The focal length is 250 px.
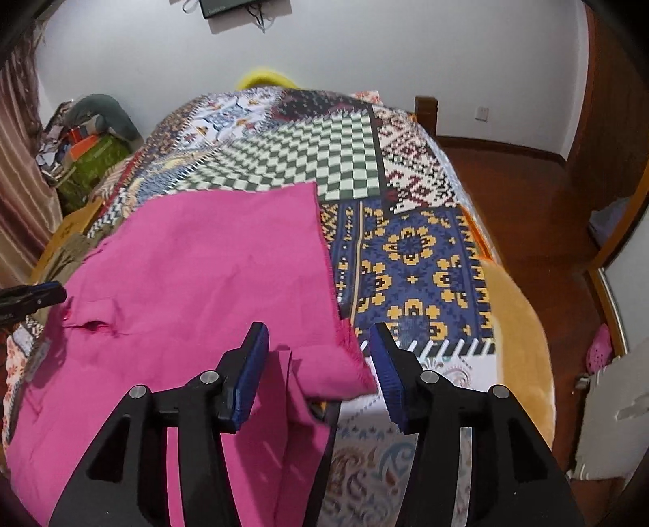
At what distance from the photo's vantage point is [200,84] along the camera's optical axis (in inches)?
38.79

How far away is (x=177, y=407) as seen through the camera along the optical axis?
6.3 cm

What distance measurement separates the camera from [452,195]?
8.18 inches

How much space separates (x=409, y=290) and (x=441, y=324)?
32 millimetres

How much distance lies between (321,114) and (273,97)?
187 mm

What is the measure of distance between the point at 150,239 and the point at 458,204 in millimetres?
299

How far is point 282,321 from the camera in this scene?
0.158 m

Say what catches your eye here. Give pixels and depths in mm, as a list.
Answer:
- wooden floor (527, 195): 981 mm
- pants (202, 275): 191 mm

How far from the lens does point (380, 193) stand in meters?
0.238

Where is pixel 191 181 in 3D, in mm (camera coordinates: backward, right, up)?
(-287, -164, 114)

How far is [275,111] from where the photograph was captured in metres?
0.411

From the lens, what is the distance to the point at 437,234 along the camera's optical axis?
0.182m

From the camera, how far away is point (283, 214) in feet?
0.801

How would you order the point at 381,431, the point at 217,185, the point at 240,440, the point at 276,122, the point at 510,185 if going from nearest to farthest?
the point at 240,440 → the point at 381,431 → the point at 217,185 → the point at 276,122 → the point at 510,185

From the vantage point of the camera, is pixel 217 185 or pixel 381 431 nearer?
pixel 381 431

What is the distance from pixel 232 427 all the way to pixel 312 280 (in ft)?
0.423

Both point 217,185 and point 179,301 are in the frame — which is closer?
point 179,301

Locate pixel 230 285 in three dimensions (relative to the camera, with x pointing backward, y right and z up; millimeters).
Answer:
(-182, -65, -13)
